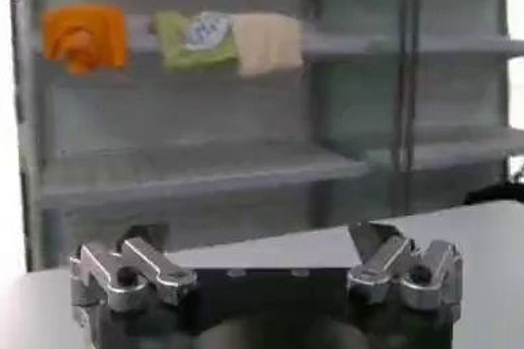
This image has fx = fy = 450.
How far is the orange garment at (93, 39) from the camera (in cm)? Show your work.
Physical size ≈ 17.9 cm
Endpoints: (45, 39), (127, 39)
Apparent size = 127 - 45 = 82 px
Distance = focal length * physical size / apparent size = 450 * 17.9 / 82 = 98.2 cm
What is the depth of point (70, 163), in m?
1.261
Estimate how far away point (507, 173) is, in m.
2.004
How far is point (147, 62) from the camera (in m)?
1.101
